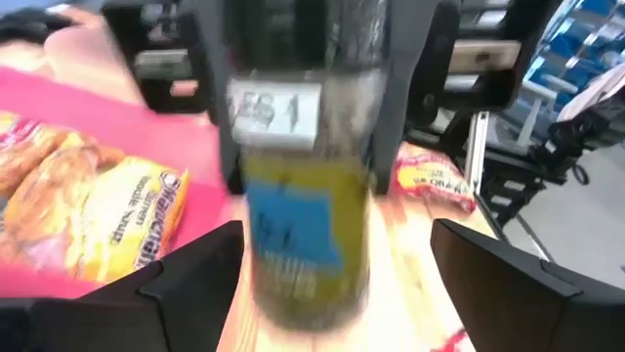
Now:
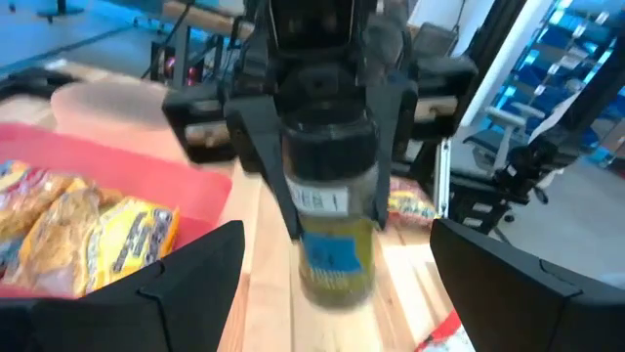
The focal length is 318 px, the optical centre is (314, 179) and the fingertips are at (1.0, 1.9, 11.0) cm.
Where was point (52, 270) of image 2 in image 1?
[40, 238]
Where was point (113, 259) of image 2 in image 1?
[112, 228]
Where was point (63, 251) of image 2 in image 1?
[54, 217]
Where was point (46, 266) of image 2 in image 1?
[33, 233]
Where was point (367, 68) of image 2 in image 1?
out of view
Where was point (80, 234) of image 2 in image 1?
[74, 197]
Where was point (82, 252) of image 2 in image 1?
[76, 219]
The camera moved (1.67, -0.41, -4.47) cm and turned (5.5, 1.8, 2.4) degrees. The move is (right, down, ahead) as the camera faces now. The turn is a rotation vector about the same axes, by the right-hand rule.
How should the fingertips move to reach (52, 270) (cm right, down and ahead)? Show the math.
Match in image 1: (40, 238)
Lens distortion: small
Corrected for the turn = (40, 238) rotated by (-5.5, -1.8, -2.4) degrees = (18, 285)
Shift in x = 18 − 52 = -34 px
Pixels from centre = 18 − 314 = -296 px
Depth = (focal length × move right − pixels from centre × move ahead) / shift = (318 × 1.67 − (-296) × (-4.47)) / (-34) = (531.06 − 1323.12) / (-34) = -792.06 / (-34) = 23.3 cm
Right of the camera ≈ -19.5 cm
Down from the camera ≈ 6.8 cm
Offset = (right, down, depth) − fingertips = (-19.5, 6.8, 23.3) − (1.0, 1.9, 11.0) = (-20.5, 4.9, 12.3) cm
Between the fingers? no
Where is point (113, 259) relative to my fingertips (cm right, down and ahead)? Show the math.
Match in image 1: (112, 228)
Lens distortion: small
Corrected for the turn = (112, 228) rotated by (-5.5, -1.8, -2.4) degrees = (96, 270)
Shift in x = 96 − 113 = -17 px
Pixels from centre = 96 − 314 = -218 px
Depth = (focal length × move right − pixels from centre × move ahead) / shift = (318 × 1.67 − (-218) × (-4.47)) / (-17) = (531.06 − 974.46) / (-17) = -443.4 / (-17) = 26.1 cm
Right of the camera ≈ -16.7 cm
Down from the camera ≈ 6.7 cm
Offset = (right, down, depth) − fingertips = (-16.7, 6.7, 26.1) − (1.0, 1.9, 11.0) = (-17.7, 4.8, 15.1) cm
Between the fingers? no
